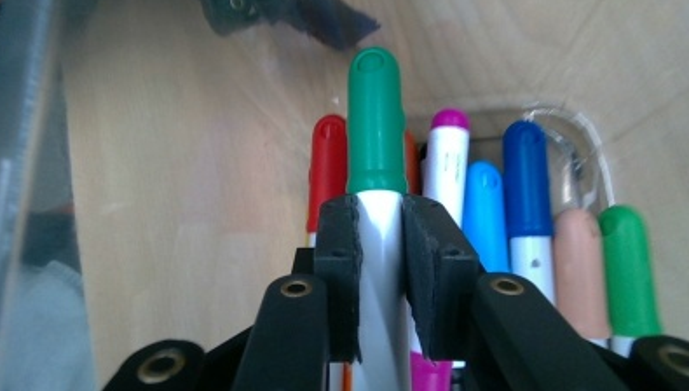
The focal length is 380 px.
Input: What is the depth value of the point at (419, 28) in cm? Return JSON.
Output: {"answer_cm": 18.8}
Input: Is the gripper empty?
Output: No, it's holding a marker.
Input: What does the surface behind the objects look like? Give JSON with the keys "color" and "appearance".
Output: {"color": "light tan", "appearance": "smooth, with a pale wood look"}
Input: Need depth of the green marker at (375, 128) from the camera. I need it in cm. Return JSON.
Output: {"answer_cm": 11.3}
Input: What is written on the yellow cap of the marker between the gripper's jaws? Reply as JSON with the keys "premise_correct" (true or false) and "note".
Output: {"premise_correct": false, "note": "The cap of the marker in the gripper is green, not yellow, and no writing can be seen on it."}
